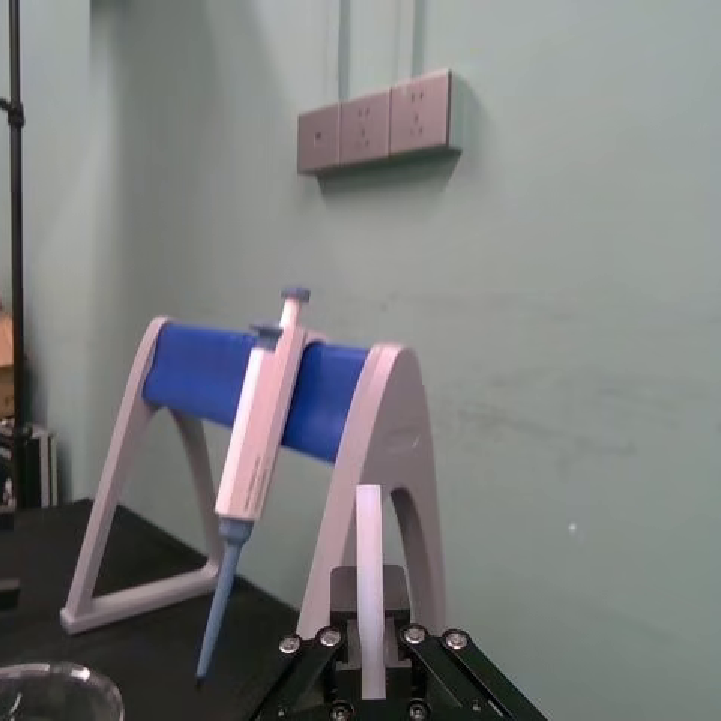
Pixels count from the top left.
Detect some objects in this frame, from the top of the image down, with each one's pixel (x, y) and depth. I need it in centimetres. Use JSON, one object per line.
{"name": "grey power socket", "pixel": [424, 114], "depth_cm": 71.9}
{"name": "grey power socket", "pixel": [317, 129], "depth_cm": 85.2}
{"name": "grey power socket", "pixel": [364, 134], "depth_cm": 78.9}
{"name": "pipette", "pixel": [275, 359], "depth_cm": 35.7}
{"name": "blue and white pipette stand", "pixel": [233, 398], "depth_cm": 42.7}

